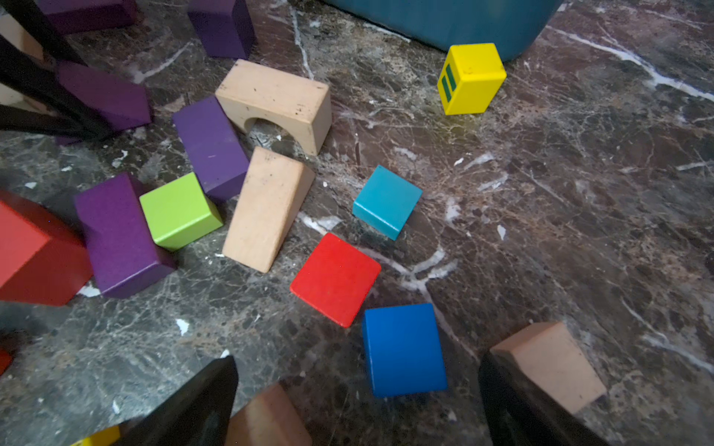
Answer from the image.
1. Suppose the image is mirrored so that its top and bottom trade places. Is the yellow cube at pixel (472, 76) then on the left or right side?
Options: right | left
right
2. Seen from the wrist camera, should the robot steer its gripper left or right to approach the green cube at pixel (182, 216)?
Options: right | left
left
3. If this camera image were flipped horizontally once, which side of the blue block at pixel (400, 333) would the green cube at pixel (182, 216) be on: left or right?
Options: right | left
right
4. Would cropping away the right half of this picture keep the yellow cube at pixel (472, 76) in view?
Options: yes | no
no
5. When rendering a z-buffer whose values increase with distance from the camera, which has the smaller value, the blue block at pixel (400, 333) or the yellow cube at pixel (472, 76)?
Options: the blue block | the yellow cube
the blue block
